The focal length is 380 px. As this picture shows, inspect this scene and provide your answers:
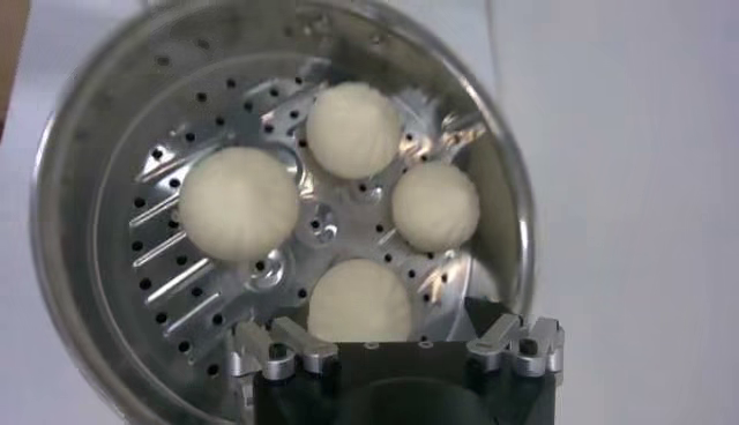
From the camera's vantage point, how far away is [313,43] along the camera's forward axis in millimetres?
298

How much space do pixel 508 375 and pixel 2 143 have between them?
0.47 m

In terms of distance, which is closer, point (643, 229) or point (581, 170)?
point (643, 229)

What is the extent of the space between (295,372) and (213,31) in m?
0.23

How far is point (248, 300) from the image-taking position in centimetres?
26.0

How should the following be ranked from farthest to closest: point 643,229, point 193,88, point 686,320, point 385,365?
point 643,229, point 686,320, point 193,88, point 385,365

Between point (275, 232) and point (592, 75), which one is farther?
point (592, 75)

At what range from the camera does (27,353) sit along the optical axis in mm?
324

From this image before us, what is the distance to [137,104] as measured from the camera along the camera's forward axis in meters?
0.25

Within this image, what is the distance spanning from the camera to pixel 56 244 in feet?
0.57

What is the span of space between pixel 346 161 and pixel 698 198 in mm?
338

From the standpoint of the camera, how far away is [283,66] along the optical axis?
30.7cm

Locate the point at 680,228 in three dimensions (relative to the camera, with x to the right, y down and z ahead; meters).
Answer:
(0.303, 0.008, 0.369)

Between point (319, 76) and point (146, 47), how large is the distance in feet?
0.44

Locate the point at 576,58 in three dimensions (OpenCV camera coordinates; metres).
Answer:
(0.266, -0.209, 0.490)

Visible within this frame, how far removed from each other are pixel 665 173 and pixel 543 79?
219 mm

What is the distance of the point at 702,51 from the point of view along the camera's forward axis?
0.36m

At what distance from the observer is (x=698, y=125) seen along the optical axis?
0.36 meters

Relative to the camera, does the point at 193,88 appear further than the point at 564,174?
No

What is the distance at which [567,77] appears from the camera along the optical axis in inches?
19.71

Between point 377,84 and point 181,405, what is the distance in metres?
0.27

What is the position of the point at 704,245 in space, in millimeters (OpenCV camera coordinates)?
(310, 24, 350)

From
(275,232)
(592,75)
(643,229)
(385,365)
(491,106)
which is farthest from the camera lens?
(592,75)
